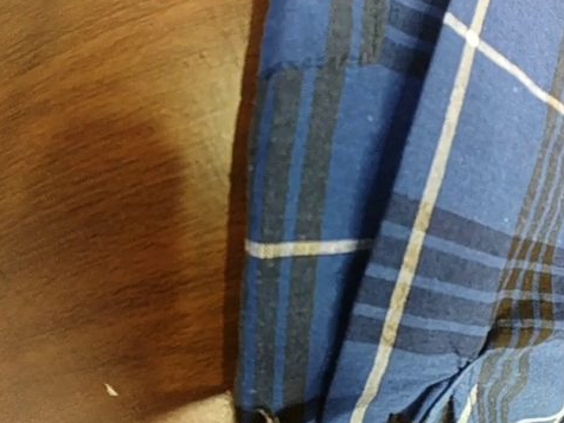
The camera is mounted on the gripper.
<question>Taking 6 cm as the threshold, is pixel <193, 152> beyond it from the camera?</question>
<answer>Yes</answer>
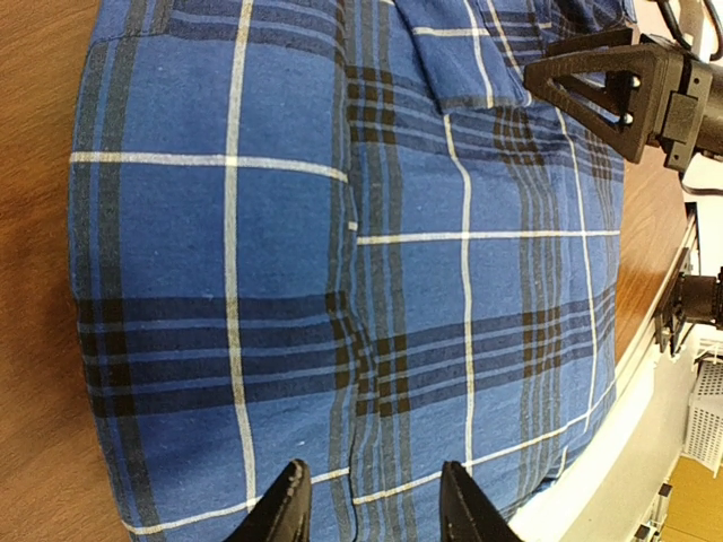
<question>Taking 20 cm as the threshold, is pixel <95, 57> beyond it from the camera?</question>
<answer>No</answer>
